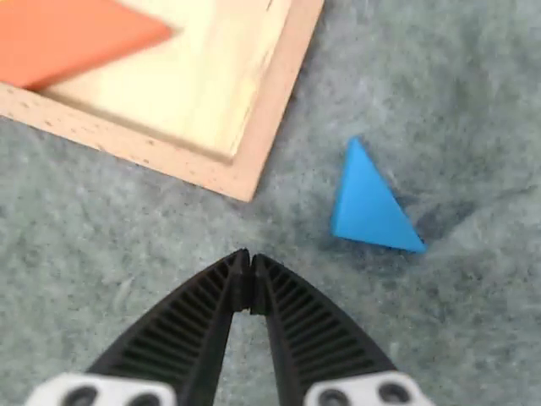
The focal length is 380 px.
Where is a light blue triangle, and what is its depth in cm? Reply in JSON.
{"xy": [367, 208], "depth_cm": 13.1}
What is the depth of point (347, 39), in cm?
13.4
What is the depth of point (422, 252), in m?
0.140
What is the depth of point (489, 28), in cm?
13.9
